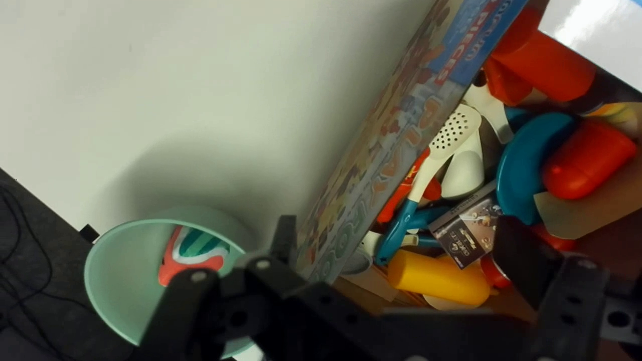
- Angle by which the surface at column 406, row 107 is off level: 89°
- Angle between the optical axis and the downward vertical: 27°
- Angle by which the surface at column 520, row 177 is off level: 25°
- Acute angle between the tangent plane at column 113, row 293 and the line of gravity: 22°
